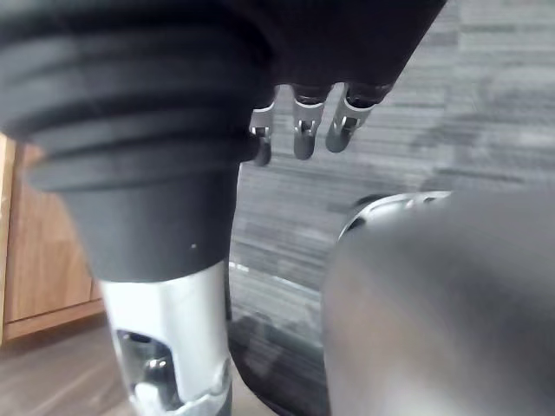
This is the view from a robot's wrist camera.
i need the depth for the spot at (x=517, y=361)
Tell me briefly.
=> From where the picture was taken, the spot at (x=517, y=361) is about 109 millimeters away.
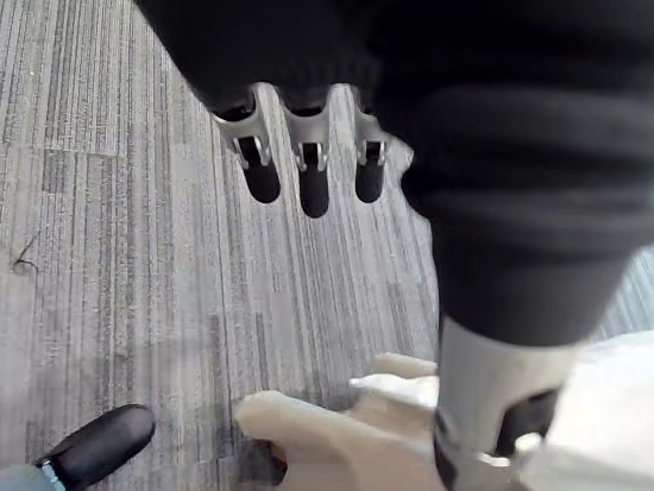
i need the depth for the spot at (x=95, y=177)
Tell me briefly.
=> From where the picture was taken, the spot at (x=95, y=177) is about 587 millimeters away.
